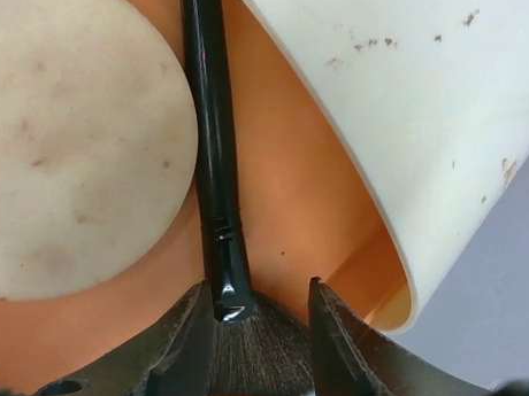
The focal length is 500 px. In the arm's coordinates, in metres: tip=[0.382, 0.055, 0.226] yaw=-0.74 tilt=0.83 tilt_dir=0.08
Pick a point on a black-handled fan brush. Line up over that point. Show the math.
Black-handled fan brush: pixel (262, 356)
Going straight down, the gripper lands at: (213, 266)
Error right in the picture ≈ 0.017 m
Error up in the picture ≈ -0.040 m
Picture right, in the arm's axes = (cos(yaw), sin(yaw)) = (cos(-0.74), sin(-0.74)) = (0.738, -0.674)
Picture up, in the arm's axes = (-sin(yaw), cos(yaw)) = (0.674, 0.738)
Move = error right × picture right + error up × picture up = 0.017 × (0.738, -0.674) + (-0.040) × (0.674, 0.738) = (-0.014, -0.041) m
New position = tip + move = (0.382, 0.055) + (-0.014, -0.041) = (0.368, 0.014) m
Distance to move = √((-0.014)² + (-0.041)²) = 0.043 m
Lined up before the move (within 0.02 m)? 0.043 ≥ 0.02, so no
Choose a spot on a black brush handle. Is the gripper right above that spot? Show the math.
Black brush handle: pixel (205, 43)
Going straight down, the gripper lands at: (213, 266)
Error right in the picture ≈ -0.004 m
Error up in the picture ≈ 0.071 m
Picture right, in the arm's axes = (cos(yaw), sin(yaw)) = (cos(-0.74), sin(-0.74)) = (0.738, -0.674)
Picture up, in the arm's axes = (-sin(yaw), cos(yaw)) = (0.674, 0.738)
Move = error right × picture right + error up × picture up = -0.004 × (0.738, -0.674) + 0.071 × (0.674, 0.738) = (0.045, 0.055) m
New position = tip + move = (0.382, 0.055) + (0.045, 0.055) = (0.427, 0.110) m
Distance to move = √(0.045² + 0.055²) = 0.071 m
Lined up (within 0.02 m)? 0.071 ≥ 0.02, so no
